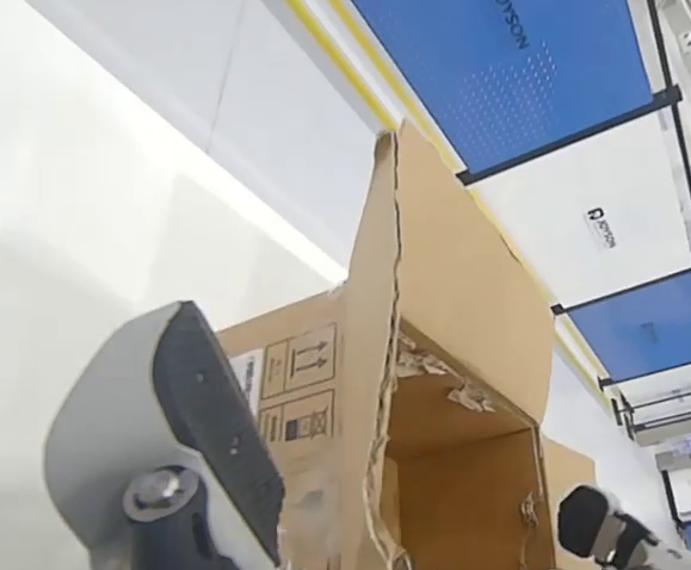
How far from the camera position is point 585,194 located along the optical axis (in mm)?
2758

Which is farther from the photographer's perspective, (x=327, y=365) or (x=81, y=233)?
(x=81, y=233)

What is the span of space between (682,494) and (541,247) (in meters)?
4.403

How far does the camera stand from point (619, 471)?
4199mm

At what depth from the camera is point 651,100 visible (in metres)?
2.263

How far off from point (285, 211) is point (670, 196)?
2.061 m

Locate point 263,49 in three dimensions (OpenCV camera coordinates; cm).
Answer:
(-24.2, -71.1, 185.4)

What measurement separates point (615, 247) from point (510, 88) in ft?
4.082

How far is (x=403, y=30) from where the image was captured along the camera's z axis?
2251 mm

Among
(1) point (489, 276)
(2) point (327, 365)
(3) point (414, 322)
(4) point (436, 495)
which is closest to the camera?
(2) point (327, 365)

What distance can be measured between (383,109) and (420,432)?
6.843 ft

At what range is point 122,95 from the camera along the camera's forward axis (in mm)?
461

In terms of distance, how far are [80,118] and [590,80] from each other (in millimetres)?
2288

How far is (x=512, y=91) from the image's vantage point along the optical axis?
236.7 centimetres

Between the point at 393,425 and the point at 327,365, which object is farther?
the point at 393,425

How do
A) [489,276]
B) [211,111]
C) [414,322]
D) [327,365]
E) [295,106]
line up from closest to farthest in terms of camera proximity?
[327,365] < [414,322] < [489,276] < [211,111] < [295,106]

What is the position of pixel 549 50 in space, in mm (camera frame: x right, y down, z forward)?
(792, -939, 2188)

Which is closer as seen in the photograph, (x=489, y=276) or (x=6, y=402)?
(x=6, y=402)

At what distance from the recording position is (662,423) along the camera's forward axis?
16.025 feet

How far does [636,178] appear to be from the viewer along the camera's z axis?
260.8 centimetres

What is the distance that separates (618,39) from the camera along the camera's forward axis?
6.837 feet

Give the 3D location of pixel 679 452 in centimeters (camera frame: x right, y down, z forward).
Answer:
(345.1, 176.3, 530.6)

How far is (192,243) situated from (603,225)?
2887 mm
